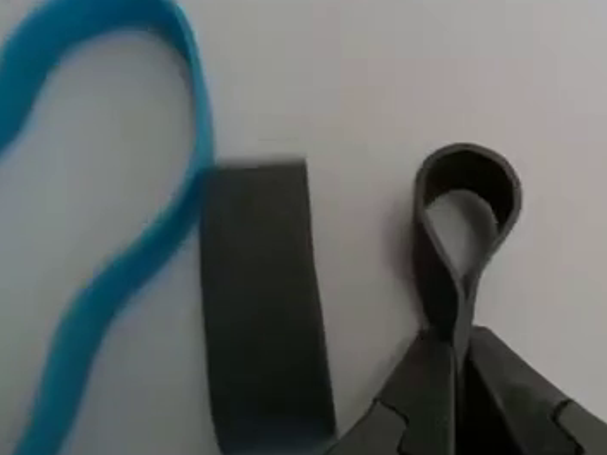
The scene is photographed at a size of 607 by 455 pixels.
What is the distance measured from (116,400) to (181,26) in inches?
3.20

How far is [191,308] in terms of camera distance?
11.5 centimetres

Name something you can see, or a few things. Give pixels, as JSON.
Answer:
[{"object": "blue band", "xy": [50, 206]}, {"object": "flat black band", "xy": [263, 308]}, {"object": "small black rubber band", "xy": [466, 222]}]

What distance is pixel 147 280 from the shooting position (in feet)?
0.38

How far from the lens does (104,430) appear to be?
10.7 centimetres

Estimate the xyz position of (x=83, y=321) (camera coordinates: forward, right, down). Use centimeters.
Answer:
(11.2, -4.0, 1.8)

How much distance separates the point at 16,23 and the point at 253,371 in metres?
0.10

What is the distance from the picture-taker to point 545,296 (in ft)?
0.37

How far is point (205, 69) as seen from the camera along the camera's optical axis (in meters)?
0.14

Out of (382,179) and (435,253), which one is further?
(382,179)

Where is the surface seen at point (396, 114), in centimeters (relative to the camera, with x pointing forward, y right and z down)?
(13.1, 2.2, -2.7)

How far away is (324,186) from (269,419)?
0.167 feet

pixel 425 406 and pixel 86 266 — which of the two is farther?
pixel 86 266

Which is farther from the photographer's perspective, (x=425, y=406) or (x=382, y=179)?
(x=382, y=179)

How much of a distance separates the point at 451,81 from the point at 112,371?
0.321 feet

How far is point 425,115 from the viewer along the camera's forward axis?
0.13 metres

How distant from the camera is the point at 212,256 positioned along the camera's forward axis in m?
0.11

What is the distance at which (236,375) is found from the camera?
4.01 inches
